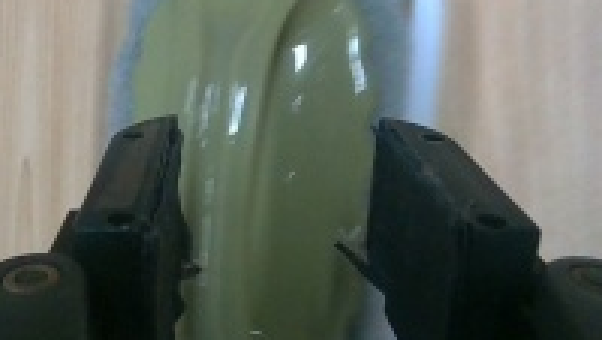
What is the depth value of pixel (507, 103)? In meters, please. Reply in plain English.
In camera coordinates, pixel (507, 103) has a depth of 0.189 meters.
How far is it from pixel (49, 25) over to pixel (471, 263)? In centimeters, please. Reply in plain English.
In the real scene, pixel (49, 25) and pixel (471, 263) are separated by 21.4 centimeters, point to point.
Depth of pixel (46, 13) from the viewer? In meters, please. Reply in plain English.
The estimated depth of pixel (46, 13) from the camera is 0.242 meters.
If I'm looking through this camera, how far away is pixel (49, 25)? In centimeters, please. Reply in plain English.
The z-distance from the camera to pixel (49, 25) is 24.2 centimeters.
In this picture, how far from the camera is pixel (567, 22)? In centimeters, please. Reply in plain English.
Pixel (567, 22) appears at a camera distance of 18.3 centimeters.
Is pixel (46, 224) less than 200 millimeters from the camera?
no
